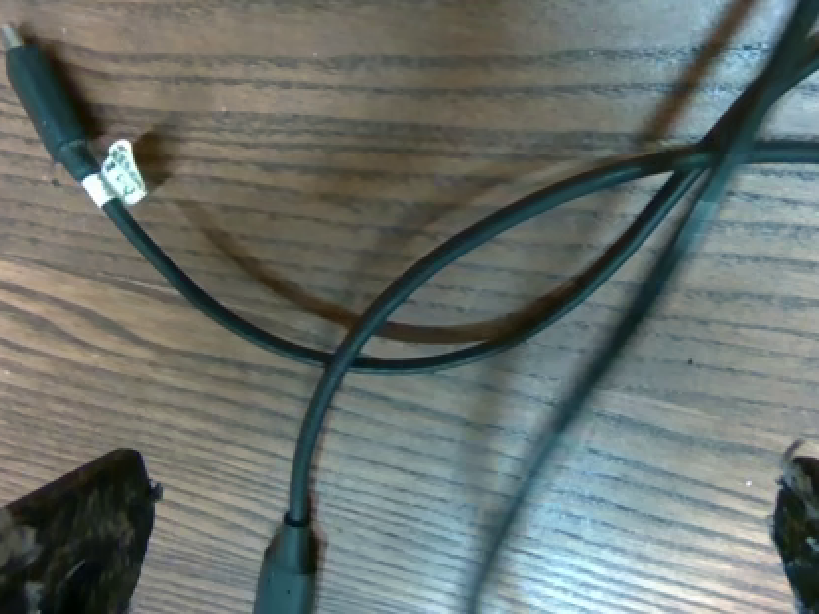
### Seen through the front of a slide of this image, which side holds the small white tag at 123,181, left or right?
Left

### Which direction in the picture, right or left, would the small plug at 288,573 travel if it were pushed directly away from the gripper?
Left

### If something were placed exactly halfway between the small plug at 288,573 and the small white tag at 123,181, would it appear to the right of the small plug at 288,573?
No

